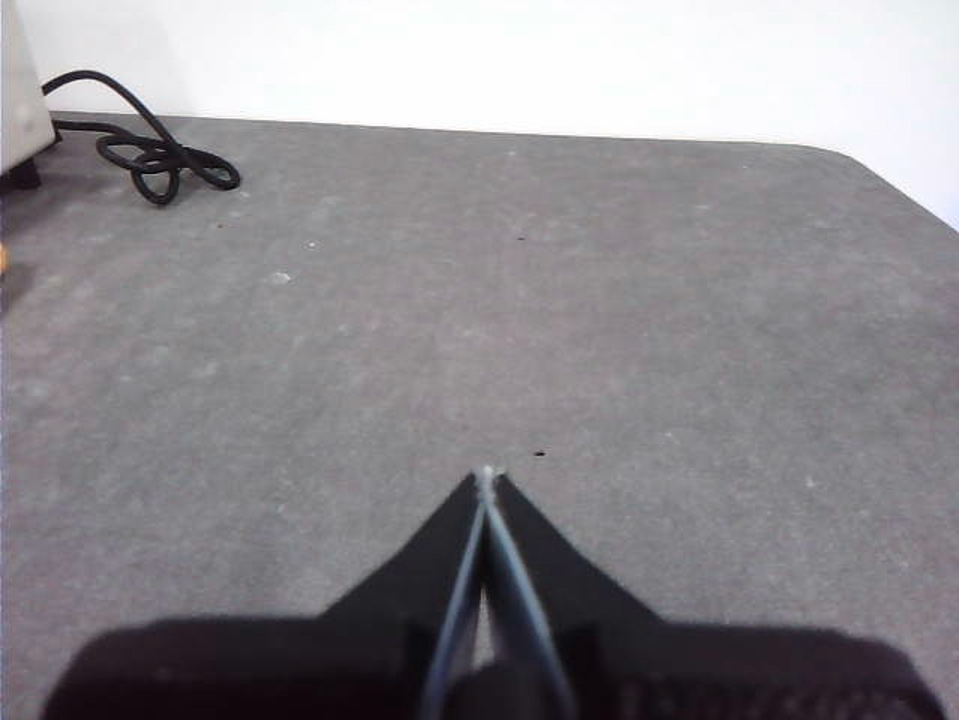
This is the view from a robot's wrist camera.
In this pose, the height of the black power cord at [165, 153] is 49mm.
